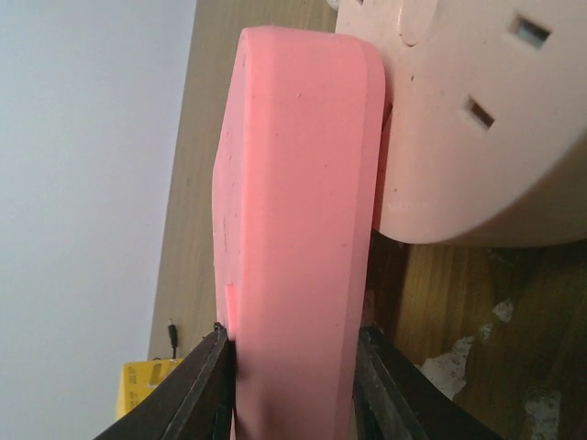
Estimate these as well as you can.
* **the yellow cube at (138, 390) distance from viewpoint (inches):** 11.1
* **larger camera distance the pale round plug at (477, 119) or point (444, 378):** point (444, 378)
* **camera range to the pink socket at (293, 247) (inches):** 3.1
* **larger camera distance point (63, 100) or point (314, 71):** point (63, 100)
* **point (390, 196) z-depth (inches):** 3.3
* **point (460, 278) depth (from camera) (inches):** 4.1
